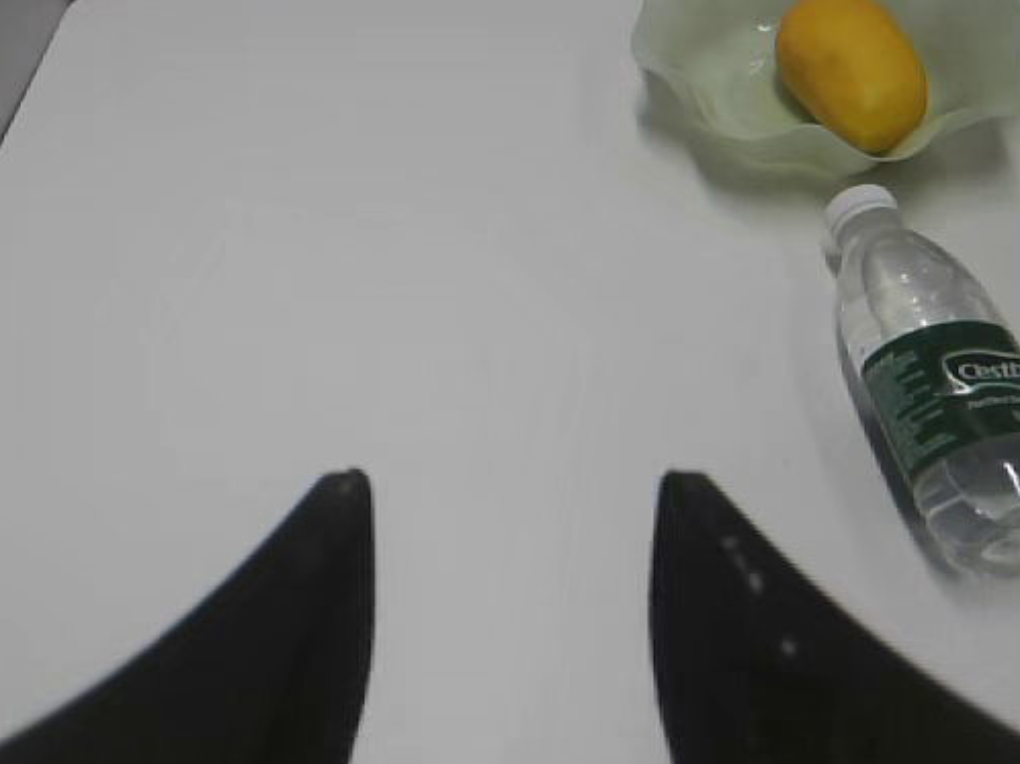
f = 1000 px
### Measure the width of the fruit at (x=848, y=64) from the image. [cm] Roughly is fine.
roughly 6 centimetres

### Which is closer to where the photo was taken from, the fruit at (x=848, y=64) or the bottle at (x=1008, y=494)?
the bottle

